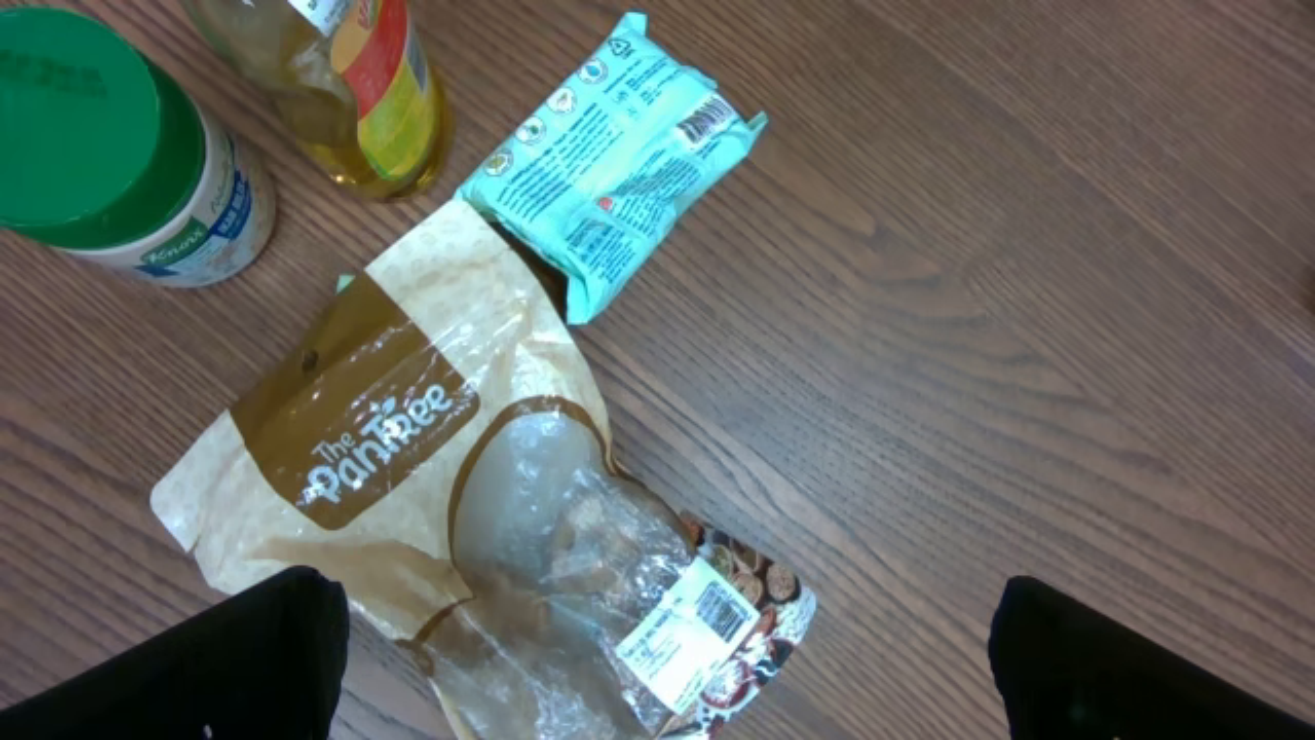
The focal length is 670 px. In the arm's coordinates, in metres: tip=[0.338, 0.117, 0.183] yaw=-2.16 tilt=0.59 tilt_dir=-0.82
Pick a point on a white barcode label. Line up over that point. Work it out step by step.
White barcode label: at (691, 630)
Where the gripper would land: (593, 507)
Gap right in the picture ≈ 0.038 m
Gap up in the picture ≈ -0.046 m
Picture right, in the arm's axes = (cos(yaw), sin(yaw)) = (cos(-2.16), sin(-2.16)) = (-0.556, -0.831)
Picture up, in the arm's axes = (-sin(yaw), cos(yaw)) = (0.831, -0.556)
Move = gap right * picture right + gap up * picture up = 0.038 * (-0.556, -0.831) + (-0.046) * (0.831, -0.556) = (-0.059, -0.006) m
Target = tip + move = (0.338, 0.117) + (-0.059, -0.006) = (0.279, 0.111) m
Length of the move = sqrt((-0.059)^2 + (-0.006)^2) = 0.059 m
Lined up before the move (within 0.02 m)? 0.059 >= 0.02, so no
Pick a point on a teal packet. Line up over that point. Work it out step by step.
Teal packet: at (631, 140)
Where the gripper would land: (593, 507)
Gap right in the picture ≈ 0.013 m
Gap up in the picture ≈ 0.150 m
Picture right, in the arm's axes = (cos(yaw), sin(yaw)) = (cos(-2.16), sin(-2.16)) = (-0.556, -0.831)
Picture up, in the arm's axes = (-sin(yaw), cos(yaw)) = (0.831, -0.556)
Move = gap right * picture right + gap up * picture up = 0.013 * (-0.556, -0.831) + 0.150 * (0.831, -0.556) = (0.117, -0.094) m
Target = tip + move = (0.338, 0.117) + (0.117, -0.094) = (0.455, 0.023) m
Length of the move = sqrt(0.117^2 + (-0.094)^2) = 0.150 m
Lined up before the move (within 0.02 m)? 0.150 >= 0.02, so no
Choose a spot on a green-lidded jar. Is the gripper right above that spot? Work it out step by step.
Green-lidded jar: at (134, 186)
Where the gripper would land: (593, 507)
Gap right in the picture ≈ -0.139 m
Gap up in the picture ≈ 0.098 m
Picture right, in the arm's axes = (cos(yaw), sin(yaw)) = (cos(-2.16), sin(-2.16)) = (-0.556, -0.831)
Picture up, in the arm's axes = (-sin(yaw), cos(yaw)) = (0.831, -0.556)
Move = gap right * picture right + gap up * picture up = -0.139 * (-0.556, -0.831) + 0.098 * (0.831, -0.556) = (0.159, 0.061) m
Target = tip + move = (0.338, 0.117) + (0.159, 0.061) = (0.497, 0.178) m
Length of the move = sqrt(0.159^2 + 0.061^2) = 0.170 m
Lined up (within 0.02 m)? 0.170 >= 0.02, so no
